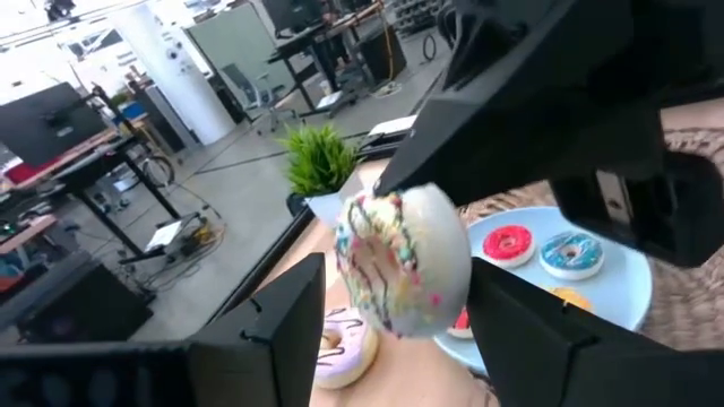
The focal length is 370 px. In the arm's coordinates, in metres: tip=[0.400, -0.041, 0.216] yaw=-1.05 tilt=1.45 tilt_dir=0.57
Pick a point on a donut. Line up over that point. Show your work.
Donut: pixel (403, 254)
Where the gripper would land: (398, 273)
Offset right in the picture ≈ 0.004 m
Offset up in the picture ≈ -0.009 m, ignoring height (the point only appears above the landing spot because of the viewpoint)
Picture right, in the arm's axes = (cos(yaw), sin(yaw)) = (cos(-1.05), sin(-1.05)) = (0.498, -0.867)
Picture up, in the arm's axes = (-sin(yaw), cos(yaw)) = (0.867, 0.498)
Move = offset right × picture right + offset up × picture up = 0.004 × (0.498, -0.867) + (-0.009) × (0.867, 0.498) = (-0.006, -0.008) m
Goal = tip + move = (0.400, -0.041) + (-0.006, -0.008) = (0.394, -0.049) m
Distance to move = √((-0.006)² + (-0.008)²) = 0.010 m
Lined up before the move (within 0.02 m)? 0.010 < 0.02, so yes
